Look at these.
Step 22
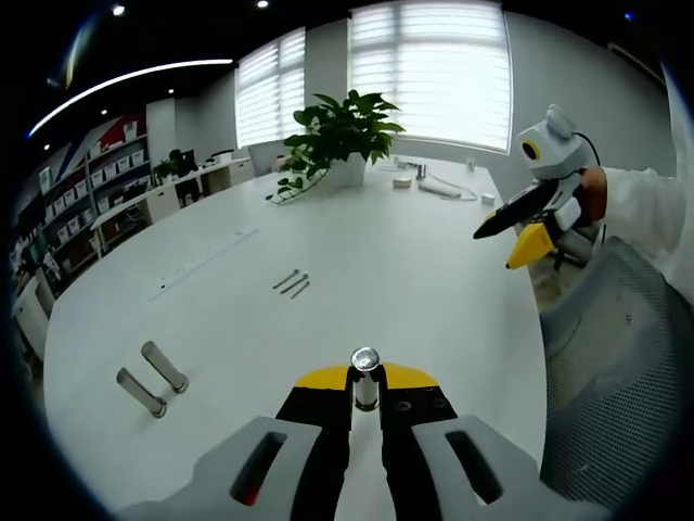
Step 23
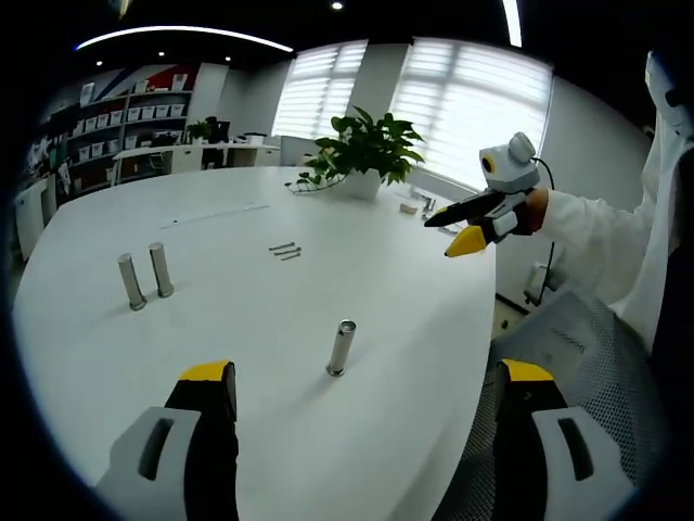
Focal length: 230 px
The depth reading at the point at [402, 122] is 0.71 metres.
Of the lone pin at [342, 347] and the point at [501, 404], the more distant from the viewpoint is the lone pin at [342, 347].
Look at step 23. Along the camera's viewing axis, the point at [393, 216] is 0.77 metres out.
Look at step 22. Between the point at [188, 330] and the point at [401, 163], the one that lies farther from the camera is the point at [401, 163].
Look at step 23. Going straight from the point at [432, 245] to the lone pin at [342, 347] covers 0.50 metres.
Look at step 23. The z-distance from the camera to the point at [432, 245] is 0.62 metres.
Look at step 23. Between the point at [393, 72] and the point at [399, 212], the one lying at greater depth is the point at [393, 72].
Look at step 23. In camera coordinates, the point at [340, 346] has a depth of 0.19 metres.
